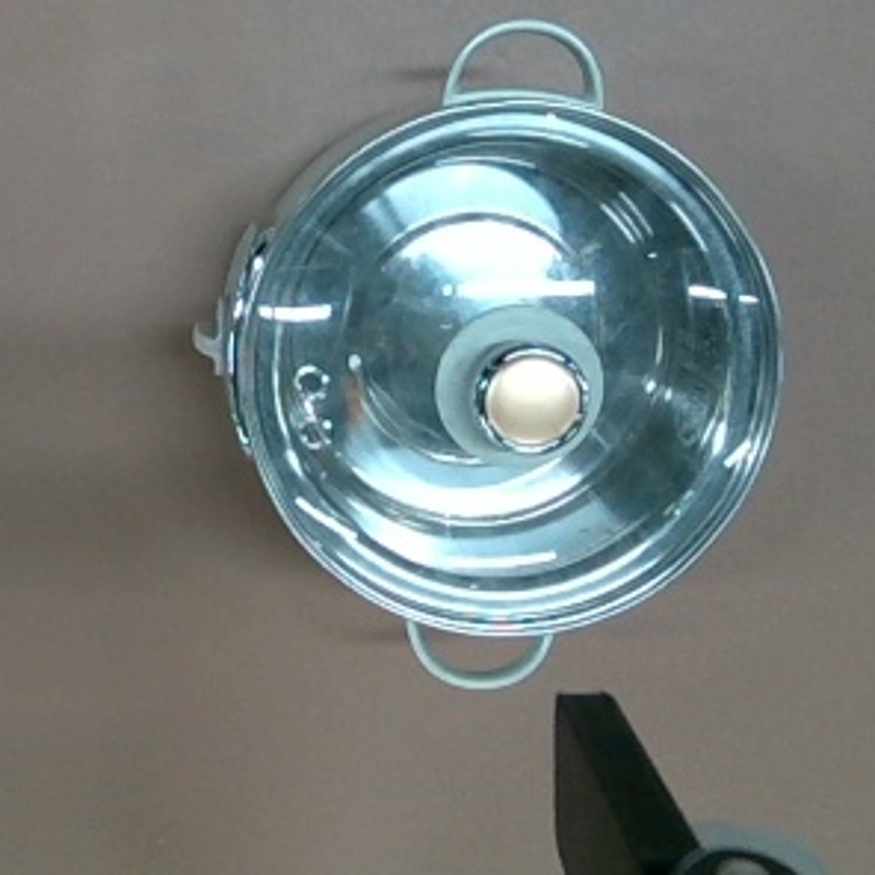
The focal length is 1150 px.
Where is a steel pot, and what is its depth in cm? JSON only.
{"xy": [512, 370], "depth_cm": 46.2}
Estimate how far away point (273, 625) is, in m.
0.662
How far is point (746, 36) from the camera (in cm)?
62.2
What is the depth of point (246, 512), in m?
0.654
